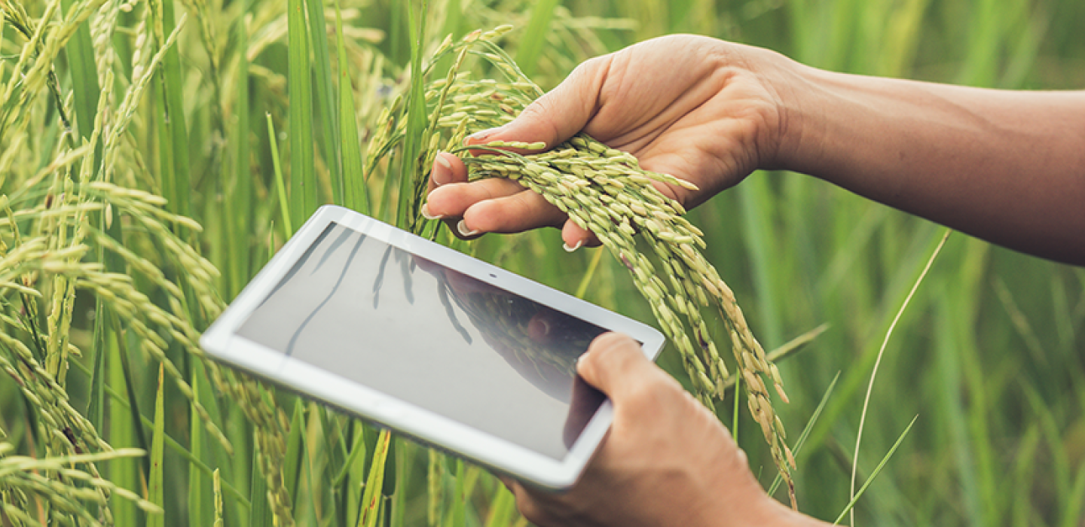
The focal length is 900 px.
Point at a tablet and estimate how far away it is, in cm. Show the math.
Location: (428, 346)
Opposite edges: (246, 287), (610, 408)
Apparent size = √((610 - 246)² + (408 - 287)²) = 384 px
Physical size ≈ 21.5 cm
Depth = focal length · physical size / apparent size = 900 · 21.5 / 384 = 50.4 cm
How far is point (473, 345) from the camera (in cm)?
51.4
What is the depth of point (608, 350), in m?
0.49
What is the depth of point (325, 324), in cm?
49.7
